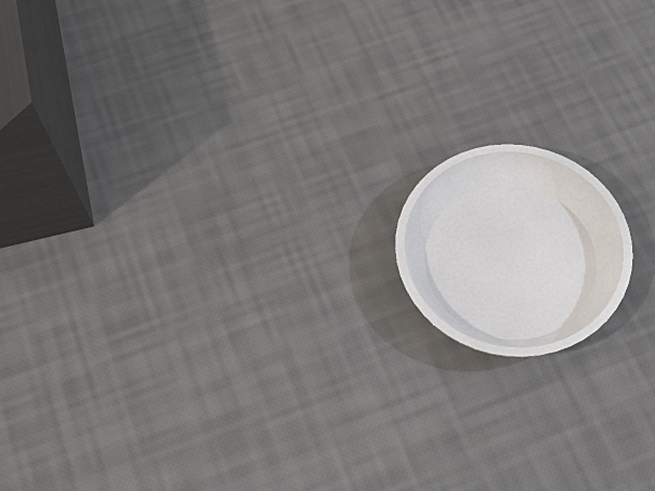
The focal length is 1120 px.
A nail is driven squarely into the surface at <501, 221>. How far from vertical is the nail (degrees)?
Around 0°.
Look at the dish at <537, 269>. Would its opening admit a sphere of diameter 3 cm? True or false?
True.
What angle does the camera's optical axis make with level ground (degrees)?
Around 63°.
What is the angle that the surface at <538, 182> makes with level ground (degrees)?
Around 49°.
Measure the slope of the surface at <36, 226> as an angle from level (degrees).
Around 90°.
